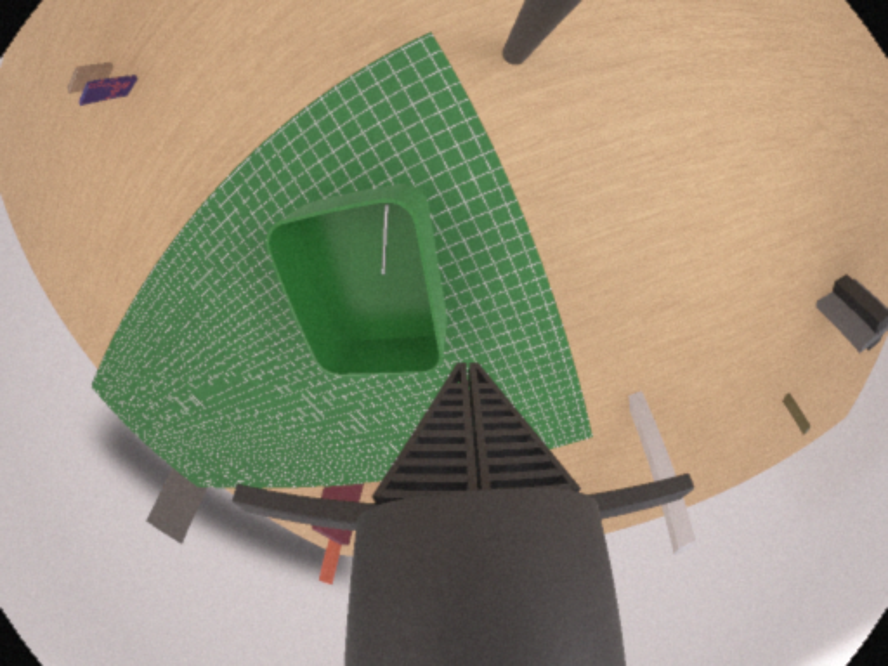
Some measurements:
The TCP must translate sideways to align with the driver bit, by 7cm to the left.
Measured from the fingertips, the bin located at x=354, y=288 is 30cm away.
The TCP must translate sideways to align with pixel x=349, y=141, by 10cm to the left.
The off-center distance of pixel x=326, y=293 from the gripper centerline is 15cm to the left.
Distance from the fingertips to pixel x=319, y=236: 30cm.
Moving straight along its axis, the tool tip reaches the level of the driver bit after 24cm.
